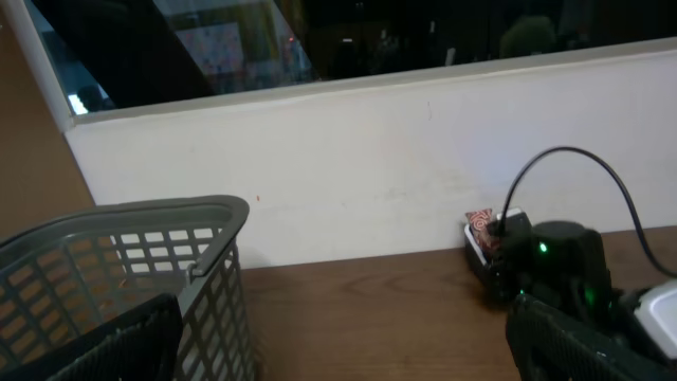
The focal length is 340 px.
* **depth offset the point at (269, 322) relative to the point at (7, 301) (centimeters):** 22.7
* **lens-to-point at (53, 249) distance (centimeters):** 43.3
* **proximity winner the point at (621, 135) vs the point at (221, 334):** point at (221, 334)
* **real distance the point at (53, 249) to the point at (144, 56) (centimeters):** 38.8
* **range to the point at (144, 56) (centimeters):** 64.2
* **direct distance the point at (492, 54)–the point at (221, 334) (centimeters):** 63.6
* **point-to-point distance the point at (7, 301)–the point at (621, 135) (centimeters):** 97.8
